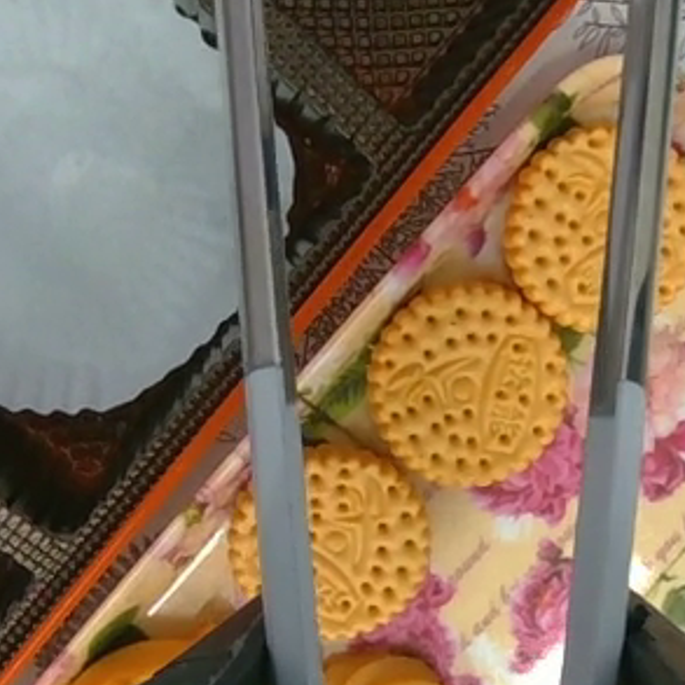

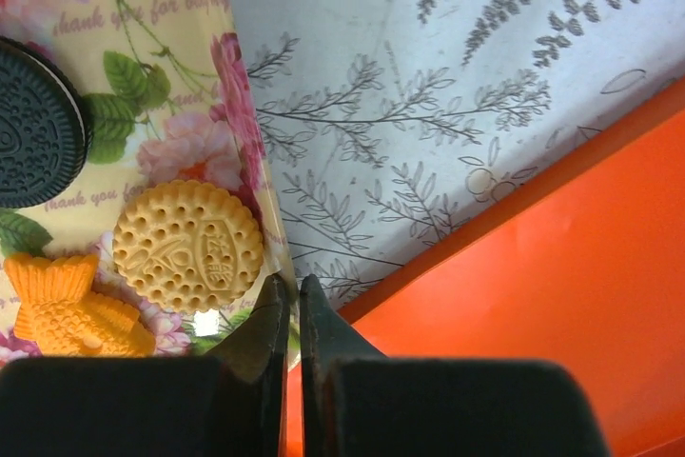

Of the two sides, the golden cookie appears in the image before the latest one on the right.
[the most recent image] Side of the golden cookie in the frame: left.
